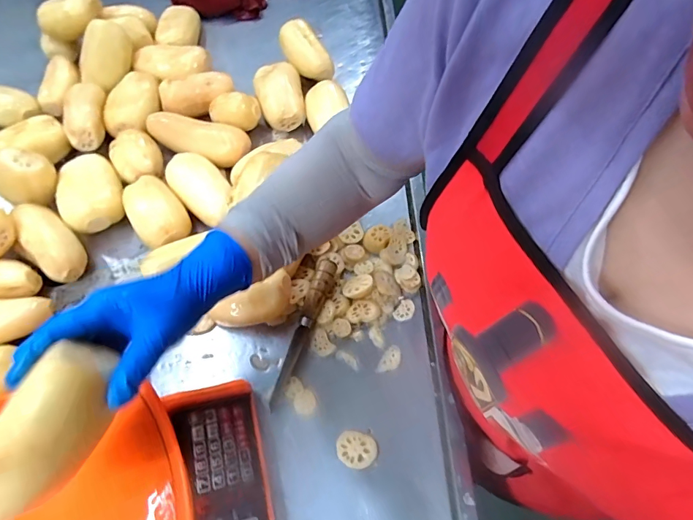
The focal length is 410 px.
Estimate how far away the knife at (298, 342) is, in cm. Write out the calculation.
Edges: (327, 256), (272, 409)
True span across the view ≈ 21.0 cm
Span in pixels = √((327 − 272)² + (409 − 256)²) = 163 px
Distance = focal length × true span / span in pixels = 410 × 21.0 / 163 = 52.8 cm
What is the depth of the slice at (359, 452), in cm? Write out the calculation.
Edges: (336, 449), (378, 449)
True span across the view ≈ 5.0 cm
Span in pixels = 378 − 336 = 42 px
Distance = focal length × true span / span in pixels = 410 × 5.0 / 42 = 48.8 cm
